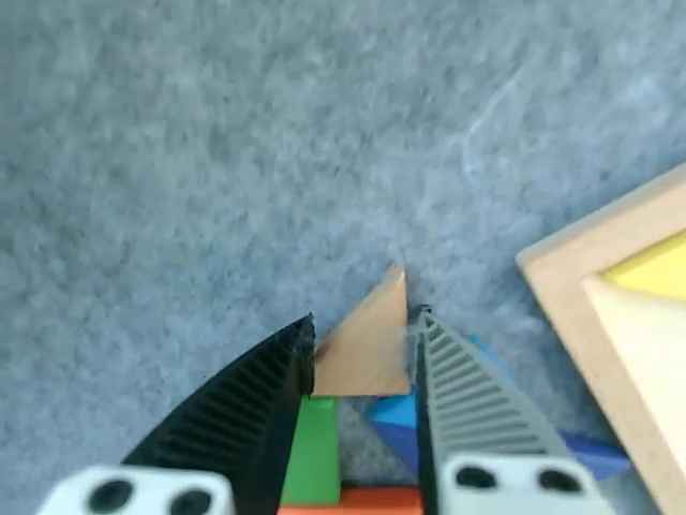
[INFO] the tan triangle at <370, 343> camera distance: 0.116 m
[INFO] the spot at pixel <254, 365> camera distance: 0.105 m
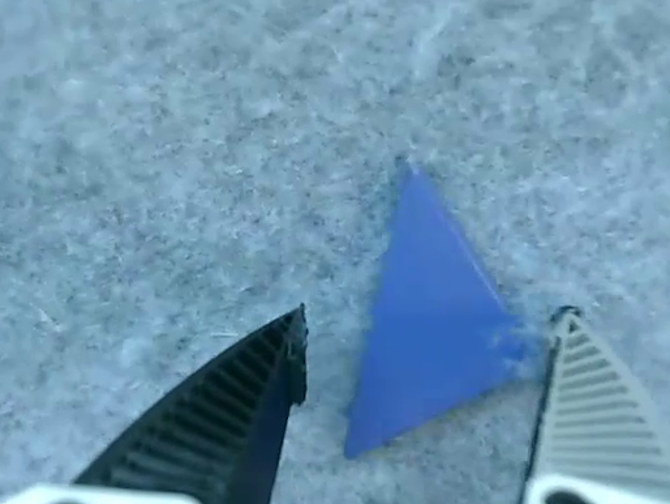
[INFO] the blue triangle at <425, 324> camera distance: 0.118 m
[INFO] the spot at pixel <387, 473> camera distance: 0.137 m
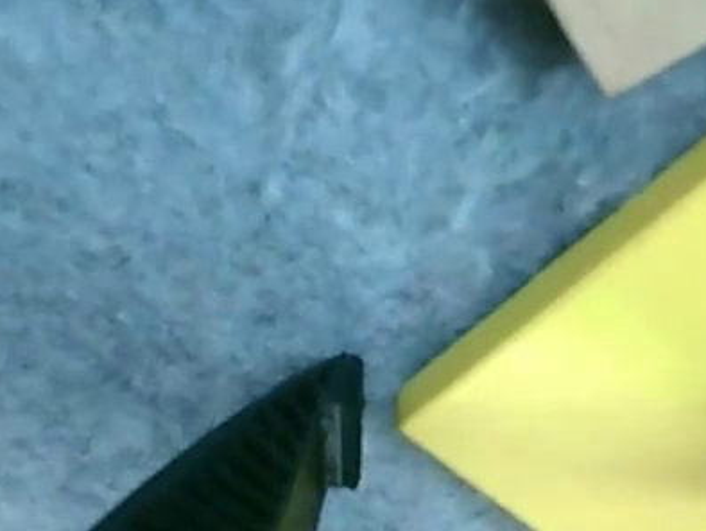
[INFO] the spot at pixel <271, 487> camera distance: 0.096 m
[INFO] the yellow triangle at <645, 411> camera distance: 0.103 m
